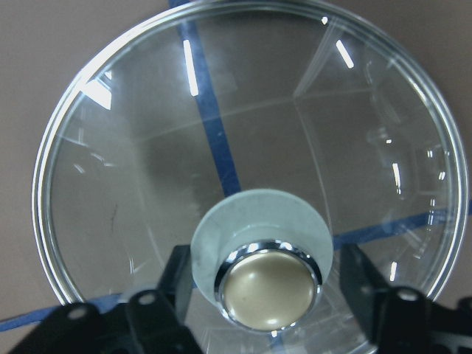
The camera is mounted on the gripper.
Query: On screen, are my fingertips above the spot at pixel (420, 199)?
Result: no
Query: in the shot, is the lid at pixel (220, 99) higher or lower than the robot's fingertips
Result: higher
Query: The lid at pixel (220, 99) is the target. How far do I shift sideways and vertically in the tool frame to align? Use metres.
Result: 0.023 m left and 0.073 m up
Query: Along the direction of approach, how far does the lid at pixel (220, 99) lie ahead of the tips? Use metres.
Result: 0.033 m
